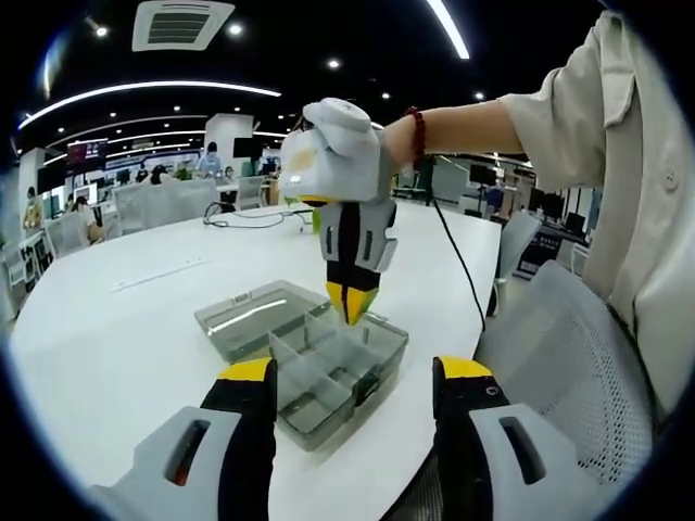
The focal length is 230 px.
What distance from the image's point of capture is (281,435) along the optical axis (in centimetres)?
15.4

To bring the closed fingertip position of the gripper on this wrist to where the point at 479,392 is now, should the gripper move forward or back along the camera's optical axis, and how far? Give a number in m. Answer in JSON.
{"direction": "back", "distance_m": 0.046}

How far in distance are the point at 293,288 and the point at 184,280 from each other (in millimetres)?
264

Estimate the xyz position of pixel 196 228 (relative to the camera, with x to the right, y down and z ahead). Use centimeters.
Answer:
(-63.4, -12.7, 76.3)

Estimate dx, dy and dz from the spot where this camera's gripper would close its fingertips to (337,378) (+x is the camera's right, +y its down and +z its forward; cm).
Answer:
(-2.1, 7.3, 11.5)

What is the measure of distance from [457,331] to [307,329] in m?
0.23

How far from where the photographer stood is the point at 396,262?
58.0 centimetres

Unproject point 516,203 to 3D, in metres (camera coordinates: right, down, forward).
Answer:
(3.597, -1.242, 3.995)

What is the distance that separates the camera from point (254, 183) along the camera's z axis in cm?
282.8

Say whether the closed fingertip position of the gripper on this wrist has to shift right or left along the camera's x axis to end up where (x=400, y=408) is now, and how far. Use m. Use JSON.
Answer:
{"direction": "right", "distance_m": 0.045}

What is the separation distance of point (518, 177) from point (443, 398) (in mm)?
6113

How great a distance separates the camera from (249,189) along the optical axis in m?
2.78

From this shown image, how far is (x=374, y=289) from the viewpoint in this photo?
211 mm

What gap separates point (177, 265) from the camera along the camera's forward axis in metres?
0.44

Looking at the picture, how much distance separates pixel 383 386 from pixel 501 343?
169 millimetres

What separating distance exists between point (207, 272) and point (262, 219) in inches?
21.75

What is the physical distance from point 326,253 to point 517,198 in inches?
212.97

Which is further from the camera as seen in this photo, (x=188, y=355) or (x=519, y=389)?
(x=188, y=355)

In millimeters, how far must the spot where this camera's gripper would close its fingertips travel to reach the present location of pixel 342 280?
115

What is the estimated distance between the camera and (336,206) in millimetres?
213

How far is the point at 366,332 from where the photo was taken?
10.76 inches

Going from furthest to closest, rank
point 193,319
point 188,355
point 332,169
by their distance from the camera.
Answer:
point 193,319 > point 188,355 > point 332,169

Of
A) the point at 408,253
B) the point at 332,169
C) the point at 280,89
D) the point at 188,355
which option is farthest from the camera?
the point at 280,89

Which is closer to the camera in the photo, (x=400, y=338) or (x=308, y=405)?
(x=308, y=405)

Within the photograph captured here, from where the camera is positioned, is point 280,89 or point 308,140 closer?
point 308,140

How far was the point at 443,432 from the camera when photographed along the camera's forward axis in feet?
0.20

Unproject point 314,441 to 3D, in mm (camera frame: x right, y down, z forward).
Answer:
(-30, 143, 137)
